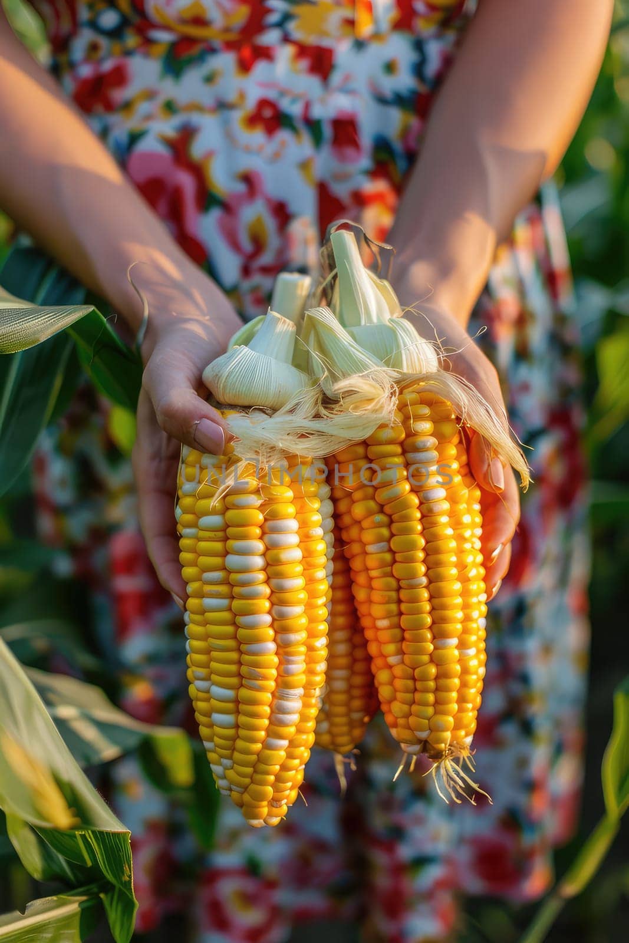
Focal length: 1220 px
How wide does the hand have to open to take the corn cob seen at (420, 576)? Give it in cm. -> About 5.7 cm
how far away is the corn cob seen at (420, 576) from the camera in this shot
Give it in cm. -> About 53.6 cm
how big is the corn cob seen at (420, 576) lengthwise
Give it in cm. -> About 18.0 cm
